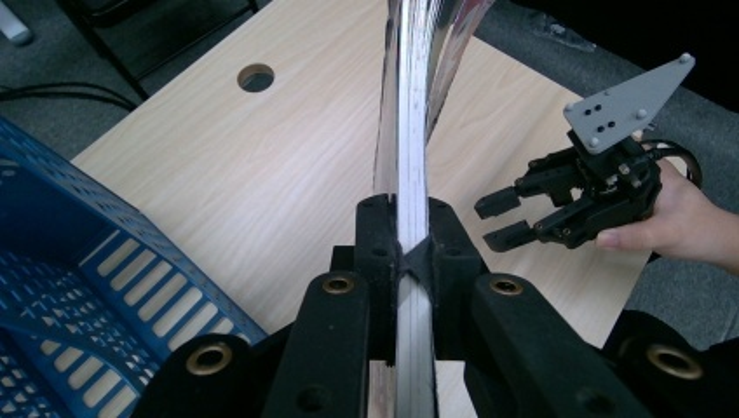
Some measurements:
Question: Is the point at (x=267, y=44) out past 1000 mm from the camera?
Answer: no

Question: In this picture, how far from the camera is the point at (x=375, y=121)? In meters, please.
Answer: 0.482 m

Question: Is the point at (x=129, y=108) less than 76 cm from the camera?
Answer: no

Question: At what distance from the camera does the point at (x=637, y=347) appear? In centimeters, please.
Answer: 5.9 cm

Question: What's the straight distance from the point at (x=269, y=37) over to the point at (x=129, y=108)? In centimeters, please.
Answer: 97.8 cm

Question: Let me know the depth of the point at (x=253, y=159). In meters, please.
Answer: 0.459 m

